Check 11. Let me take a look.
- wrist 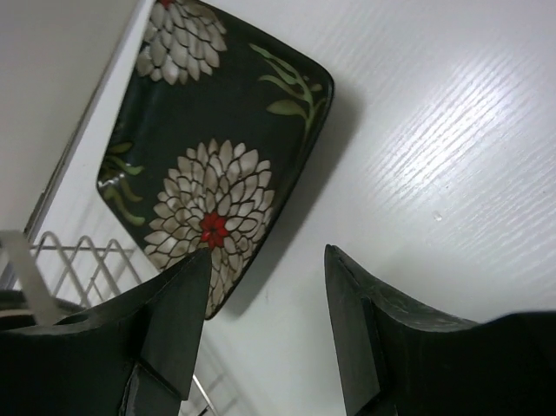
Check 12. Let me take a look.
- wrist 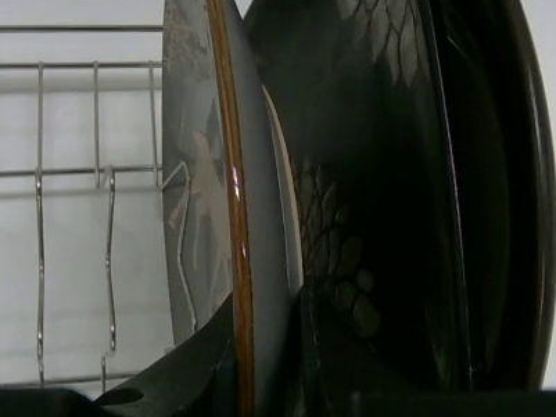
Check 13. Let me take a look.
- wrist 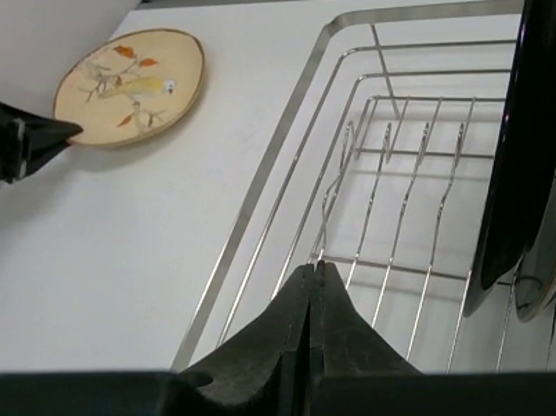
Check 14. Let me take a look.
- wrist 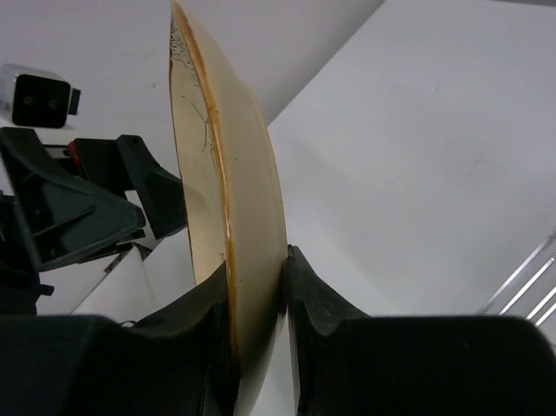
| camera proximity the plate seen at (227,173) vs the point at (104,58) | The plate seen at (227,173). |
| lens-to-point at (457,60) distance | 45.7cm. |
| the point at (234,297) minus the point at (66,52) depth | -37.9cm. |
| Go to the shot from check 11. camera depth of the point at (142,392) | 7.7cm. |
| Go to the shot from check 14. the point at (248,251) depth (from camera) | 10.1cm. |
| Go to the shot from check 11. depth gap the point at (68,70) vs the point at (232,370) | 10.9cm. |
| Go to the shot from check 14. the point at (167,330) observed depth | 6.3cm. |
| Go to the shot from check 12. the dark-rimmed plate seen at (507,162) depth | 10.3cm. |
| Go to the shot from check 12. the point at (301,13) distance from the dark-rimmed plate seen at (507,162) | 11.2cm. |
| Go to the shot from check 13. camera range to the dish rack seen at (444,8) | 40.8cm. |
